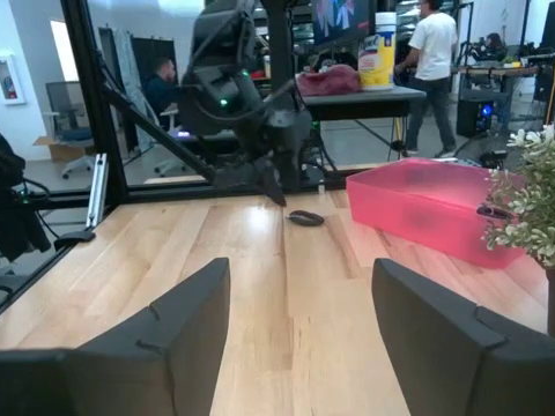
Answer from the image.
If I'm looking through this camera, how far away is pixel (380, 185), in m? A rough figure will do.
0.65 meters.
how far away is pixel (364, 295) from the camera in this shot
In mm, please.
412 millimeters, roughly.
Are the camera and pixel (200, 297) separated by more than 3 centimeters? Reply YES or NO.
YES
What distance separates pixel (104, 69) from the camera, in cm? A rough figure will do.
About 68 centimeters.
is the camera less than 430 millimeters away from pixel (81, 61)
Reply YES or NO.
NO
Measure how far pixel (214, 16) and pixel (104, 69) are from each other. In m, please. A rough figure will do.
Somewhere around 0.33 meters.
